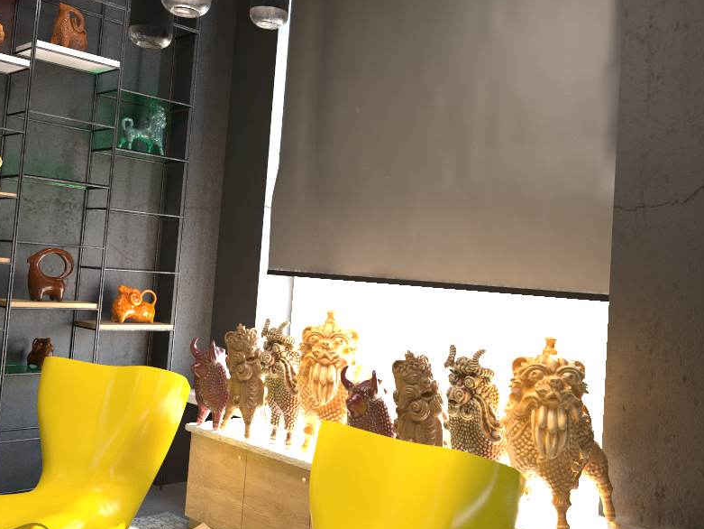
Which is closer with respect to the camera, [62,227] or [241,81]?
[62,227]

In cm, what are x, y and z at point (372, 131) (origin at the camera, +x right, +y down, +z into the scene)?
(11, -70, 417)

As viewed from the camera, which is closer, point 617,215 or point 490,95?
point 617,215

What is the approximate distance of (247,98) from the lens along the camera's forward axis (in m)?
4.96

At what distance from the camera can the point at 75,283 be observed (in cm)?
460

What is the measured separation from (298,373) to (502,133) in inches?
55.8

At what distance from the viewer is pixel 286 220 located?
462 cm

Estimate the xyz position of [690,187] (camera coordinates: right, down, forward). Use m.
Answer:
(1.20, -0.27, 2.79)

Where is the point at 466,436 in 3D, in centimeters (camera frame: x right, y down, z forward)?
(42, 62, 294)

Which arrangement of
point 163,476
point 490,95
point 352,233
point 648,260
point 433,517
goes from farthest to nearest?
1. point 163,476
2. point 352,233
3. point 490,95
4. point 648,260
5. point 433,517

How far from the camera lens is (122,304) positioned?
461 centimetres

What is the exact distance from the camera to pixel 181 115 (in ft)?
16.2

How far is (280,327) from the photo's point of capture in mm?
3623

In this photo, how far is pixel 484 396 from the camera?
289 centimetres

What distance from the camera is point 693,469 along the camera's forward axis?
2.75m

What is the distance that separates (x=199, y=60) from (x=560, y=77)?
2.42 meters

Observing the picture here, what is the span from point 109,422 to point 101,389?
0.16m

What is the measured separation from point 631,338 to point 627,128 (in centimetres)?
78

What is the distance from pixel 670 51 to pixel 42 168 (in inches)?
129

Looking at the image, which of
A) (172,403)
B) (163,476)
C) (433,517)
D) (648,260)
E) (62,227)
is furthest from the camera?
(163,476)

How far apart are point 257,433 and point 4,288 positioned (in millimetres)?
1608

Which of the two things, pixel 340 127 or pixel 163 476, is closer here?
pixel 340 127

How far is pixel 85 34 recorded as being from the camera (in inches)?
175
